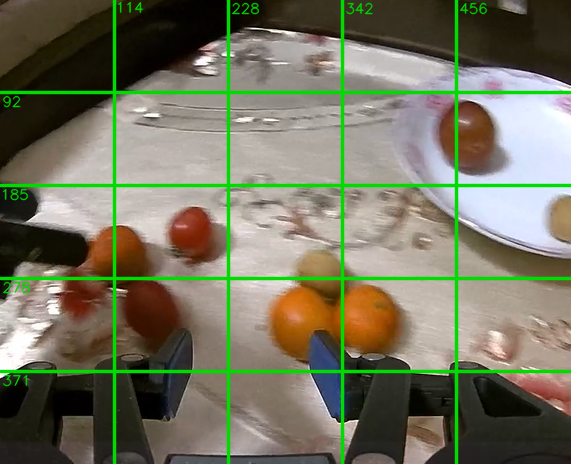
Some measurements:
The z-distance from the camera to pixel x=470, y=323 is 19.3 cm.
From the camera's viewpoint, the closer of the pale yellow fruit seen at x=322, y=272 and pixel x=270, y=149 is the pale yellow fruit seen at x=322, y=272.
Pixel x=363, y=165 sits 27.8 cm from the camera.
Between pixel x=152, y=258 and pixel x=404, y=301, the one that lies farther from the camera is pixel x=152, y=258.
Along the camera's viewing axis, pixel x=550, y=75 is 28.6 cm out.
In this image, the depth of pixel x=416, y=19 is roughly 32.9 cm.
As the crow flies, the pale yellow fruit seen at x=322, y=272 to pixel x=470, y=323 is 7.9 cm.
